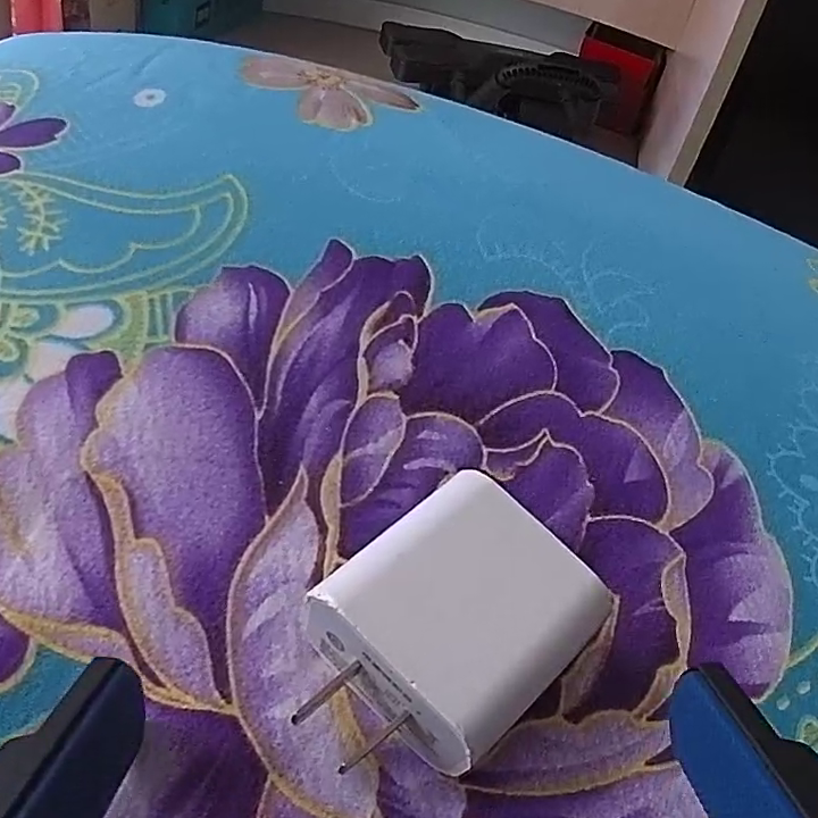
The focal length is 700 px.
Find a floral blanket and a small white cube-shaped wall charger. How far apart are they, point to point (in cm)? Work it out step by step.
Floral blanket: pixel (91, 340), depth: about 16.5 cm
Small white cube-shaped wall charger: pixel (450, 622), depth: about 11.8 cm
Difference in the image plane: about 10.6 cm
Depth difference = 16.5 - 11.8 = 4.7 cm
Straight-line distance = sqrt(difference in the image plane^2 + depth difference^2) = sqrt(10.6^2 + 4.7^2) = 11.6 cm
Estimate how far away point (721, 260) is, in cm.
22.9
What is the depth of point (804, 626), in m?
0.151
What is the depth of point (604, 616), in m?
0.128
